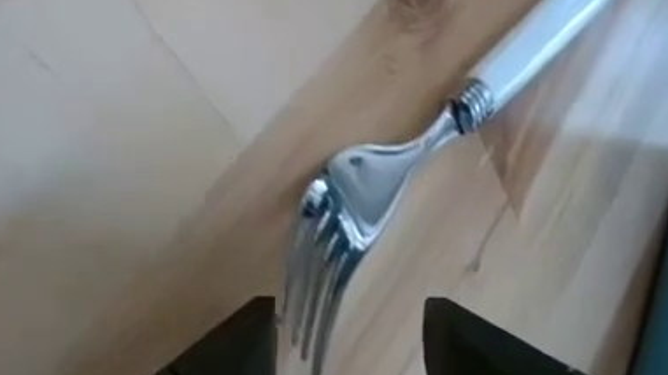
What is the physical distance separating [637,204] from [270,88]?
0.20m

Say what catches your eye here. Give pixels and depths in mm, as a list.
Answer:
- tines (316,279): 121 mm

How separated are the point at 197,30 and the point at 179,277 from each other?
43 millimetres

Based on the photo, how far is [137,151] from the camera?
91 mm

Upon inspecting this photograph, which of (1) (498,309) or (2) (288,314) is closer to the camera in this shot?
(2) (288,314)

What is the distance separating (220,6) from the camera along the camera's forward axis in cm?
10.0

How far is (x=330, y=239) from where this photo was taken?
0.401 feet

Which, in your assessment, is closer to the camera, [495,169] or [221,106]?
[221,106]

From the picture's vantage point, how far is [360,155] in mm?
126

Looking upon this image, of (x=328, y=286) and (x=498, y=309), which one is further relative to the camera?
(x=498, y=309)

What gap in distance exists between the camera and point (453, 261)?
0.16 m

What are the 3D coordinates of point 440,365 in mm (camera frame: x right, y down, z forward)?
(18, 30, 94)

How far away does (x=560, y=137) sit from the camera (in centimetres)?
19.5

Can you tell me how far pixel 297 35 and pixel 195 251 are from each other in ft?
0.15

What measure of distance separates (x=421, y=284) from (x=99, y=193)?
90 millimetres

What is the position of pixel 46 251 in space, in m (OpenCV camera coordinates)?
(-0.043, 0.010, 0.082)

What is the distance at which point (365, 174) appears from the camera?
12.8 centimetres

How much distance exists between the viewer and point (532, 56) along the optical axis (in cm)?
16.5
